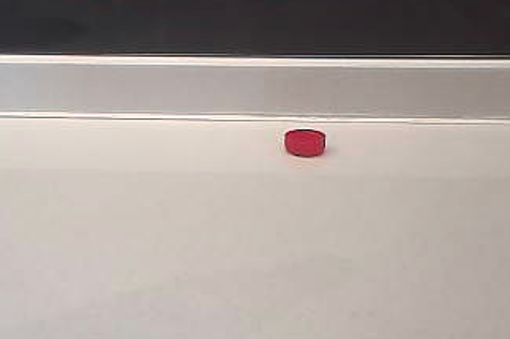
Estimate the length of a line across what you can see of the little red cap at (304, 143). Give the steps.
Physical size ≈ 3.2 cm
Endpoints: (285, 143), (324, 143)
Size in the image = 324 - 285 = 39 px
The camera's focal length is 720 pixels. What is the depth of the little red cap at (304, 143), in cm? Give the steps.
Depth = focal length × physical size / size in the image = 720 × 3.2 / 39 = 59.1 cm
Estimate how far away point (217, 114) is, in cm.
67.2
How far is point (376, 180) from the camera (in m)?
0.53
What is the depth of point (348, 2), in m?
0.66
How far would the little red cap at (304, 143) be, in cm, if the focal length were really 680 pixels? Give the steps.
Depth = focal length × physical size / size in the image = 680 × 3.2 / 39 = 55.8 cm
